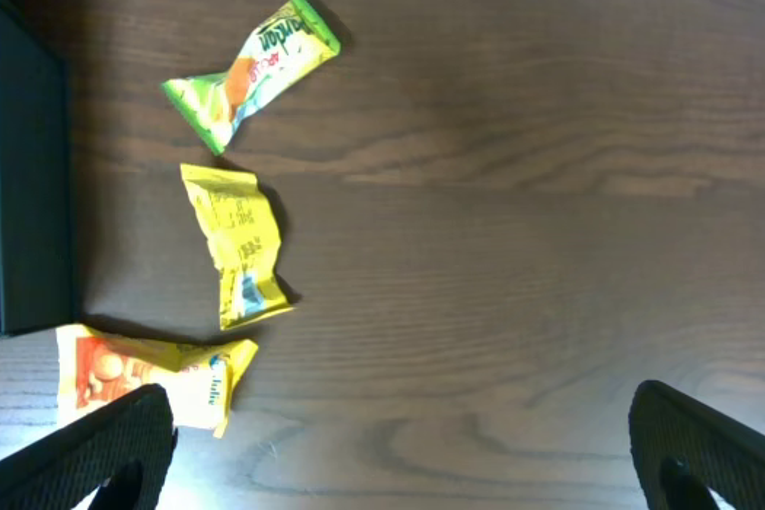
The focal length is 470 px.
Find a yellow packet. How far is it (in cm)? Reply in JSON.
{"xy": [111, 363], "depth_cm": 28.7}
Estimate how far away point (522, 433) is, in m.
0.380
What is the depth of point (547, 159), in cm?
40.2
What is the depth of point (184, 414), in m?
0.302
